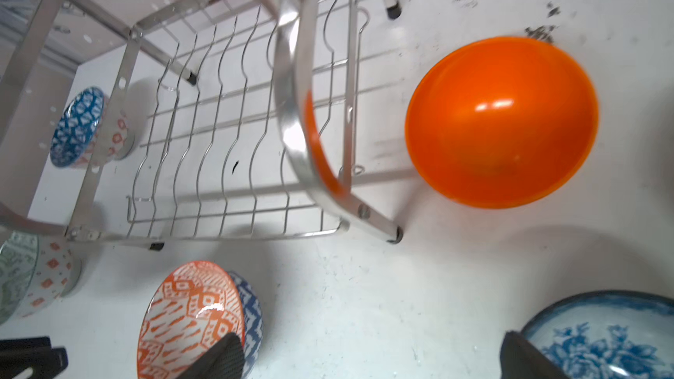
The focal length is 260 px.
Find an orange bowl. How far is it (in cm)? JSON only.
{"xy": [502, 117], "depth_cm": 20.0}
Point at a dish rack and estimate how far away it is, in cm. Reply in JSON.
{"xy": [240, 104], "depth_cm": 34.2}
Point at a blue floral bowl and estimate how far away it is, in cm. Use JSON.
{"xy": [658, 360], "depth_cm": 14.6}
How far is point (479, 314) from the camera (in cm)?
19.4
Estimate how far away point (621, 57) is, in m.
0.20
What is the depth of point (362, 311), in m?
0.22
